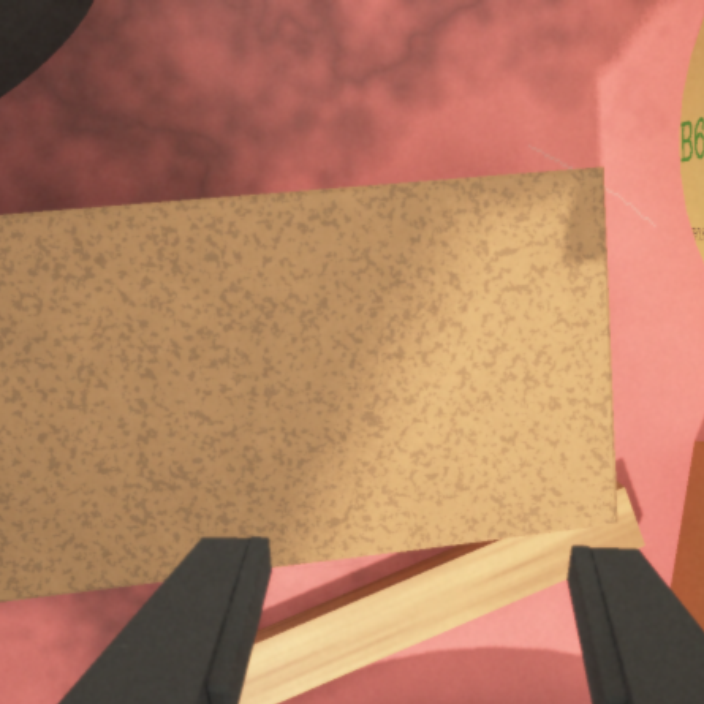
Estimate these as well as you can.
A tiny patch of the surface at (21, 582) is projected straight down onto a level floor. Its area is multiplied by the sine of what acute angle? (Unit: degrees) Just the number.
90
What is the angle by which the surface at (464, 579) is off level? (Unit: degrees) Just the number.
0
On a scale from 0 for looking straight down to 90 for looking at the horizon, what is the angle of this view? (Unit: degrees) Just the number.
9
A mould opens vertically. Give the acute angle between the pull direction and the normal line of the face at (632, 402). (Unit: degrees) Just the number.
0
